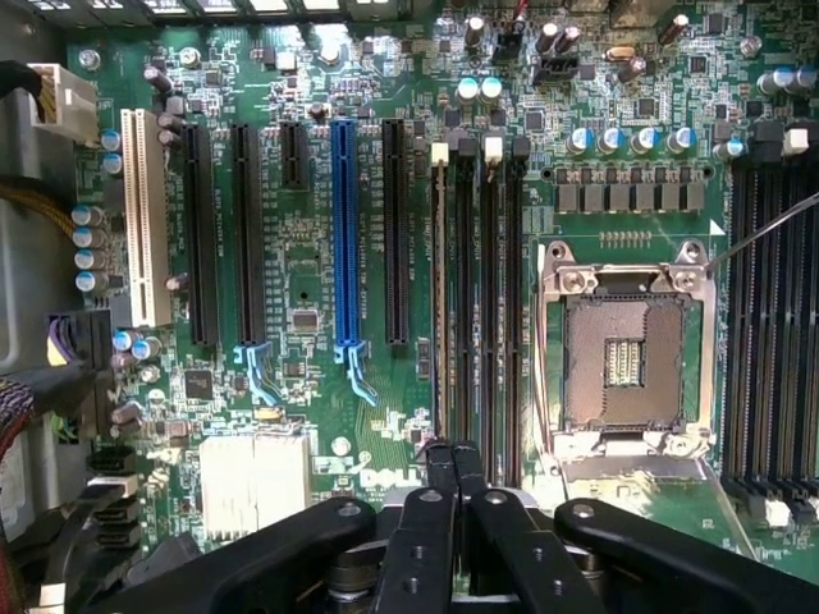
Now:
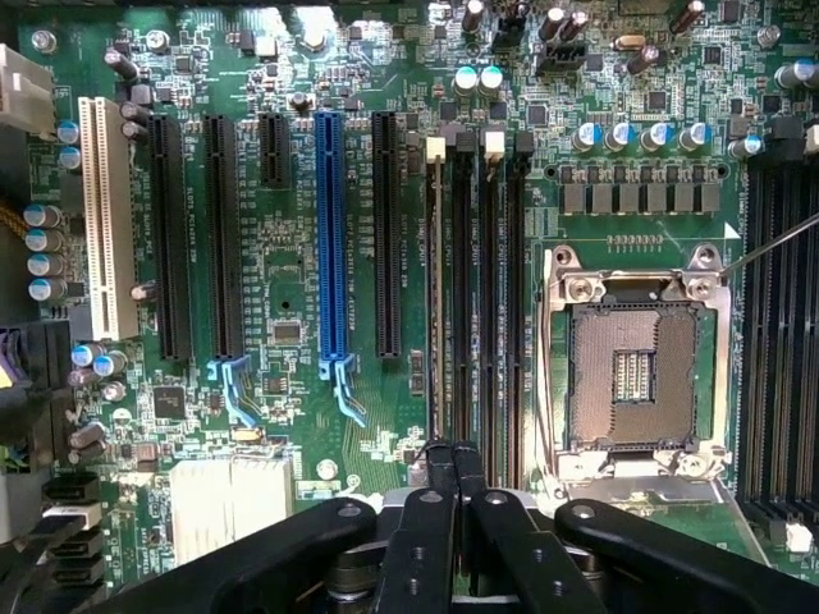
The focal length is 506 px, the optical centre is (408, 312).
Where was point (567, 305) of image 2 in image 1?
[562, 296]
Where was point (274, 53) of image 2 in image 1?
[294, 66]
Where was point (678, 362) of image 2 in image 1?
[667, 350]
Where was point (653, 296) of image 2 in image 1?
[642, 288]
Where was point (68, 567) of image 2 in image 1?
[109, 531]
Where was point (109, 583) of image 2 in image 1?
[144, 548]
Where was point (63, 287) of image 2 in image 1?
[105, 279]
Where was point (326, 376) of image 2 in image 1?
[341, 360]
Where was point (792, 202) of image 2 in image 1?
[773, 201]
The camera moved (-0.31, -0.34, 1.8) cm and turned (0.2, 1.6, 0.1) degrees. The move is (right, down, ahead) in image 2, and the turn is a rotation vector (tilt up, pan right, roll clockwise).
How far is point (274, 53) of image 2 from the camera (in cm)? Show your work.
In image 1: (294, 66)
Lens distortion: small
Corrected for the turn = (294, 66) rotated by (-0.2, -1.6, -0.1) degrees = (279, 67)
Shift in y = 67 - 53 = 14 px
Pixels from centre = 67 - 312 = -245 px
Depth = (focal length × move down - pixels from centre × move ahead) / shift = (506 × (-0.34) - (-245) × 1.8) / 14 = (-172.04 - (-441)) / 14 = 268.96 / 14 = 19.2 cm
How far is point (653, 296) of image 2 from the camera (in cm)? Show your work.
In image 1: (642, 288)
Lens distortion: small
Corrected for the turn = (642, 288) rotated by (-0.2, -1.6, -0.1) degrees = (625, 290)
Shift in x = 625 - 653 = -28 px
Pixels from centre = 625 - 408 = 217 px
Depth = (focal length × move right - pixels from centre × move ahead) / shift = (506 × (-0.31) - 217 × 1.8) / (-28) = (-156.86 - 390.6) / (-28) = -547.46 / (-28) = 19.6 cm
